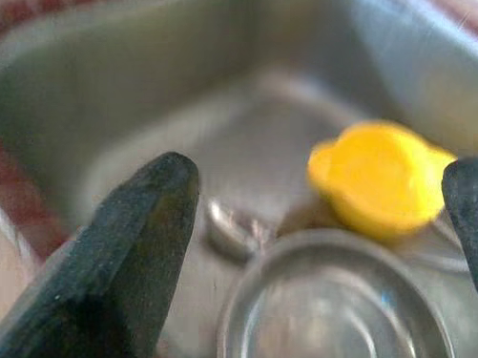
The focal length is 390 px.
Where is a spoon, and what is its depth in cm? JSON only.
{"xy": [230, 230], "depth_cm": 30.6}
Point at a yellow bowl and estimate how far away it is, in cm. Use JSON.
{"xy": [381, 173], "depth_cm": 34.8}
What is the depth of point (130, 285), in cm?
6.2
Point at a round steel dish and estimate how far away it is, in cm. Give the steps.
Location: (337, 326)
Opposite edges: (227, 303), (428, 303)
Apparent size = 428 - 227 = 201 px
Actual size ≈ 14.6 cm
Depth = focal length · actual size / apparent size = 390 · 14.6 / 201 = 28.3 cm
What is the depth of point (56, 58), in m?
0.239
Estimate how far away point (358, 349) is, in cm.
27.9
